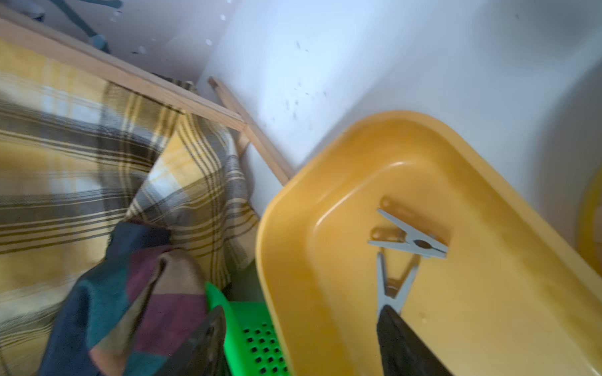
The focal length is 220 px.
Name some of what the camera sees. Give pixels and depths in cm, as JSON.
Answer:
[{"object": "yellow tray", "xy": [267, 234], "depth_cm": 19.3}]

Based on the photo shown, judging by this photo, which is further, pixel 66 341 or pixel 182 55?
pixel 182 55

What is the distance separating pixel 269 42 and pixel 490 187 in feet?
1.058

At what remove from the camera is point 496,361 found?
0.456 ft

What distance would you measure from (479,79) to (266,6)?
0.314 m

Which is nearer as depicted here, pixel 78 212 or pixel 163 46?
pixel 78 212

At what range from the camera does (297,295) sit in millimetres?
192

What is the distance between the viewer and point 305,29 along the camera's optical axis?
0.284 meters

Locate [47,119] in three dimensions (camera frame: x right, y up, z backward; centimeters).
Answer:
(-27.1, 6.8, -23.9)

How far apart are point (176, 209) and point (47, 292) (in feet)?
0.481

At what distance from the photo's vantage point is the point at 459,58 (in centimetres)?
17.8

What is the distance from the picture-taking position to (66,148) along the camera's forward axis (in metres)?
0.253

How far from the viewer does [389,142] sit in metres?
0.168

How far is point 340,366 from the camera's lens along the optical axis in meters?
0.177

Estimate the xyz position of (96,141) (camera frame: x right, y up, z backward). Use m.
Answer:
(-0.247, 0.052, -0.270)

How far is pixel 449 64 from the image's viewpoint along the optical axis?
0.598ft

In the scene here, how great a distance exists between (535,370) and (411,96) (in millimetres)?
190

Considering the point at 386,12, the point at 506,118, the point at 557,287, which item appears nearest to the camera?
the point at 557,287
